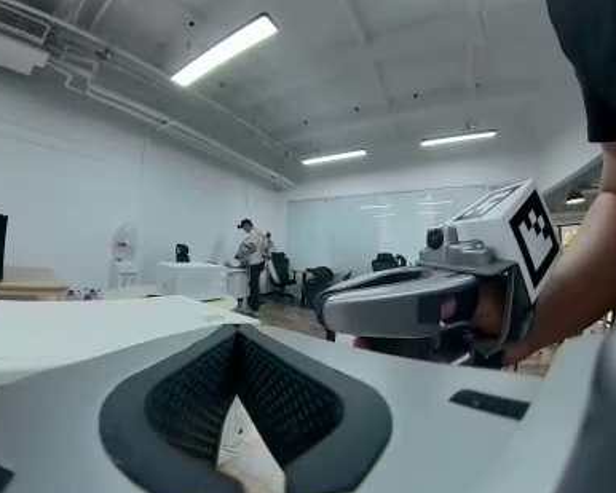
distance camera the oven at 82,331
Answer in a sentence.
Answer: The oven at 82,331 sits 0.7 feet from the camera.
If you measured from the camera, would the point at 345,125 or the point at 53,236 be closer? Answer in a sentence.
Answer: Checking the point at 345,125 against the point at 53,236, the one with less depth is the point at 53,236.
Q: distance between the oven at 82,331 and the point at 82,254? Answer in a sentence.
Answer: The oven at 82,331 and the point at 82,254 sit about 9.5 feet from each other.
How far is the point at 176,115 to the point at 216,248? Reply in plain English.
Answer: Straight-line distance, the point at 176,115 to the point at 216,248: 7.7 feet.
